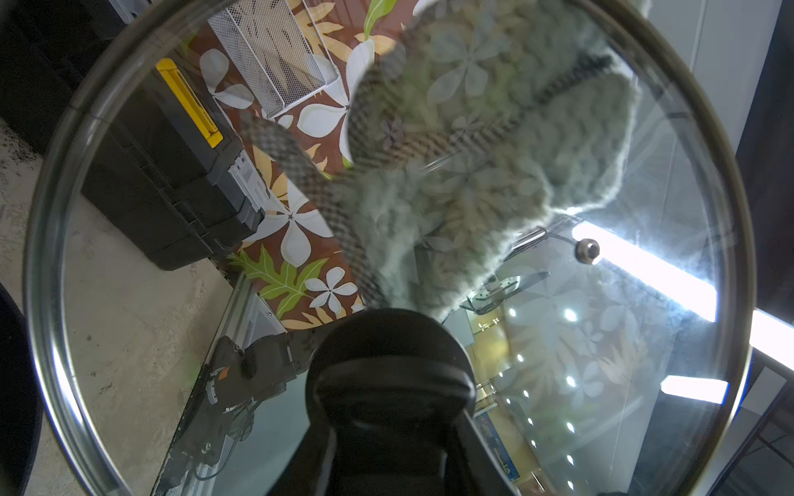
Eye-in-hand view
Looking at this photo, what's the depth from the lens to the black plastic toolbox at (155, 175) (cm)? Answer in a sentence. The depth is 39.7 centimeters.
